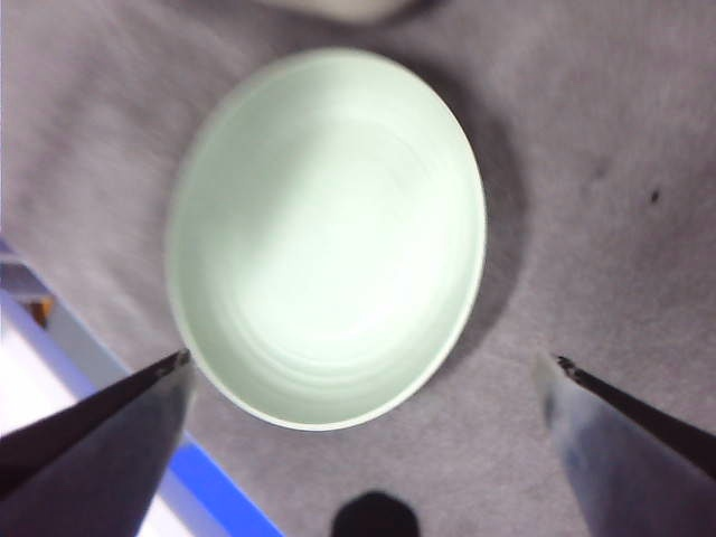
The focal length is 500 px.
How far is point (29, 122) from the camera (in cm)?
44.5
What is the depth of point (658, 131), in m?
0.212
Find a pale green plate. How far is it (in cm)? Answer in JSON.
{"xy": [327, 234], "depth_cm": 28.5}
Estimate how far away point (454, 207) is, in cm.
24.0
